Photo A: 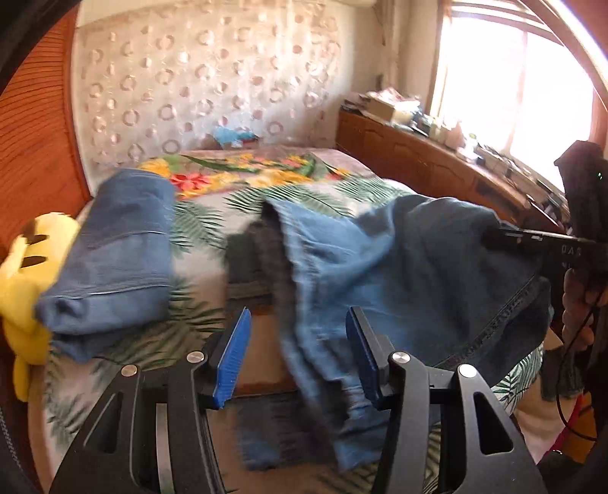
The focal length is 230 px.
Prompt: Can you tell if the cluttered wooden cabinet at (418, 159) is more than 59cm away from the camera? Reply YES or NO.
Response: YES.

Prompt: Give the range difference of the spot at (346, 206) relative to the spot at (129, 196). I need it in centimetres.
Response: Around 14.4cm.

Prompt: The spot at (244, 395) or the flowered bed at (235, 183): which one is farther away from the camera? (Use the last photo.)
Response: The flowered bed at (235, 183).

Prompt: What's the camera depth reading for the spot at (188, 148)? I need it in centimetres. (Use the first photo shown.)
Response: Around 163.7cm.

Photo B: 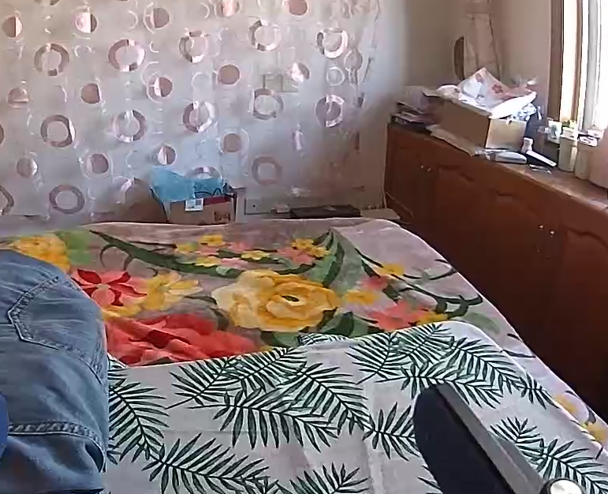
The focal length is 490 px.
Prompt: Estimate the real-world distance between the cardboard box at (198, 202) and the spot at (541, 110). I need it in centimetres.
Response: Around 150.7cm.

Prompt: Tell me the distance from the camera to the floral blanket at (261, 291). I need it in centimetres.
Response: Around 121.0cm.

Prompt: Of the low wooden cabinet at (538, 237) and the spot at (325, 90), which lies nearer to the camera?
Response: The low wooden cabinet at (538, 237).

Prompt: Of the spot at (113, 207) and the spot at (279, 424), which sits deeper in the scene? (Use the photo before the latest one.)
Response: The spot at (113, 207).

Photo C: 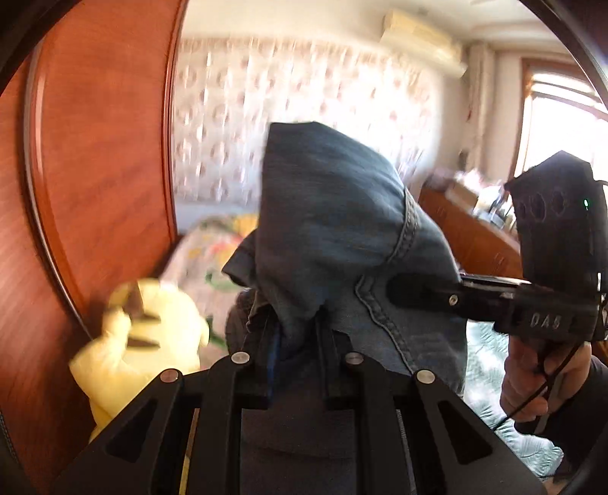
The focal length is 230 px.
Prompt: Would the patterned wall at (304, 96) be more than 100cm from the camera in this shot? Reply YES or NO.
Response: YES.

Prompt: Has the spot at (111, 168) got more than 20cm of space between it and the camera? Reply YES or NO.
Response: YES.

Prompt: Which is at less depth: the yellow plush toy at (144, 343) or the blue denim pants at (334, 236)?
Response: The blue denim pants.

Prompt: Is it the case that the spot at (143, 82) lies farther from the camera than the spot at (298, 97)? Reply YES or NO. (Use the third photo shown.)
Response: NO.

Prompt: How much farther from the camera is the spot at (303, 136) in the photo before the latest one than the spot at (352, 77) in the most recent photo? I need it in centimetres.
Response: 74.7cm.

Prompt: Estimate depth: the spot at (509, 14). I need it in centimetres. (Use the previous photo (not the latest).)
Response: Around 190.3cm.

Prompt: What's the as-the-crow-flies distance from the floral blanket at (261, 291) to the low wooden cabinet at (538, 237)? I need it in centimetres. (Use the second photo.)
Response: Around 97.6cm.

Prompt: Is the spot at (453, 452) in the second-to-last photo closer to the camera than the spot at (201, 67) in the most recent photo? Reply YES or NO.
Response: YES.

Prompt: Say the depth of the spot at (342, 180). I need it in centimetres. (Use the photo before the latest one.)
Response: Around 231.7cm.

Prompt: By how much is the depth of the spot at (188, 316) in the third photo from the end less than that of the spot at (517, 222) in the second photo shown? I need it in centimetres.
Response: 142.3cm.

